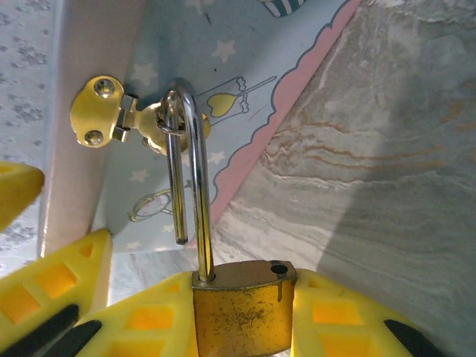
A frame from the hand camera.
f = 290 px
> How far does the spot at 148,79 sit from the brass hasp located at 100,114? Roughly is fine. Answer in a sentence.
A straight line from the brass hasp located at 100,114 to the spot at 148,79 would be 17 millimetres long.
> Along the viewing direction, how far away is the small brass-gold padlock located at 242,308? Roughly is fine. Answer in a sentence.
The range from the camera to the small brass-gold padlock located at 242,308 is 76 millimetres.
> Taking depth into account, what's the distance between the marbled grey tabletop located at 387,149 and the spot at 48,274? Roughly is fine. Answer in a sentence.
As the crow flies, the marbled grey tabletop located at 387,149 to the spot at 48,274 is 110 millimetres.
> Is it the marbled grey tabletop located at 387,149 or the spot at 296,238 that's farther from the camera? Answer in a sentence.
Of the marbled grey tabletop located at 387,149 and the spot at 296,238, the one sitting further away is the spot at 296,238.
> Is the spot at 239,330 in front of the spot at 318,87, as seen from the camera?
yes
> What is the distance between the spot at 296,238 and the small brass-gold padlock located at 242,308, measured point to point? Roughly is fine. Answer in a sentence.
Between the spot at 296,238 and the small brass-gold padlock located at 242,308, the distance is 36 millimetres.
